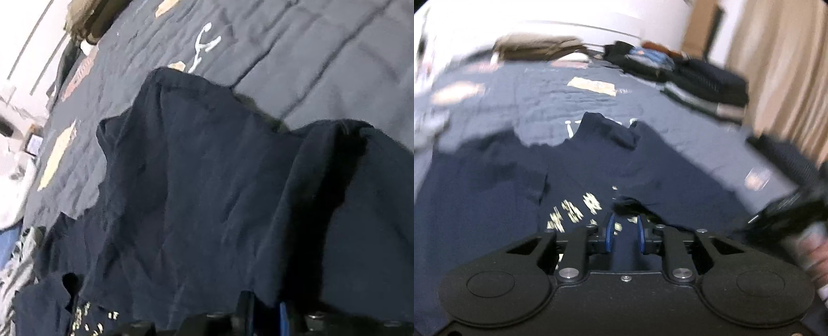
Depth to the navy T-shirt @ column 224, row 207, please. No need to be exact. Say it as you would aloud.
One hundred seventy-nine millimetres

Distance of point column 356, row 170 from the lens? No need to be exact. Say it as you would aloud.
One hundred thirty-seven millimetres

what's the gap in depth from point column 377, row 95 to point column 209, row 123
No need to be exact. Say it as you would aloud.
Forty-three millimetres

